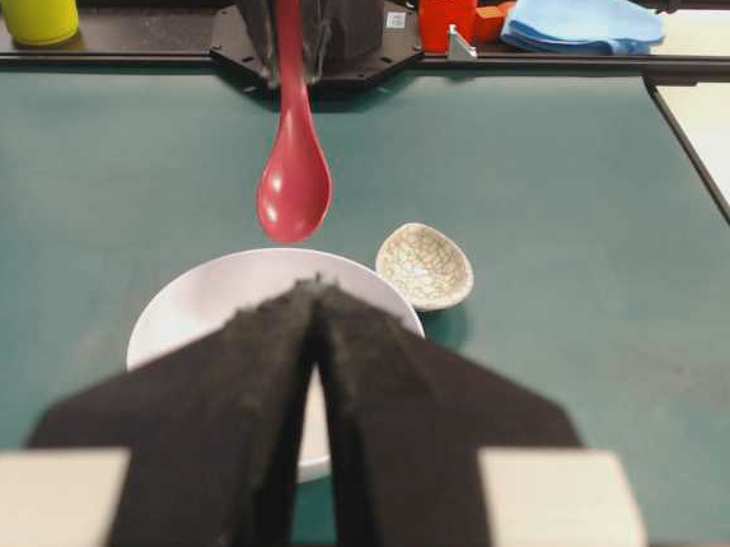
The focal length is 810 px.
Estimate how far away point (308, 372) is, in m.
0.103
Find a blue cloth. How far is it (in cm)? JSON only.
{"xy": [584, 14], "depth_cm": 80.5}
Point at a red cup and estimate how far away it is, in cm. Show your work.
Location: (448, 9)
Edges: (419, 15), (476, 15)
Size in pixels = 476 - 419 = 57 px
True size: about 5.4 cm
Depth = focal length * true size / size in pixels = 810 * 5.4 / 57 = 76.7 cm
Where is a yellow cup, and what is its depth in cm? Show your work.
Location: (38, 6)
Edges: (1, 11), (78, 11)
Size in pixels = 78 - 1 = 77 px
True size: about 7.1 cm
Depth = focal length * true size / size in pixels = 810 * 7.1 / 77 = 74.7 cm
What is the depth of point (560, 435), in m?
0.064
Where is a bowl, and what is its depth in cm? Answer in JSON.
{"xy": [190, 308], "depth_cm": 47.1}
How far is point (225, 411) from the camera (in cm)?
6.7
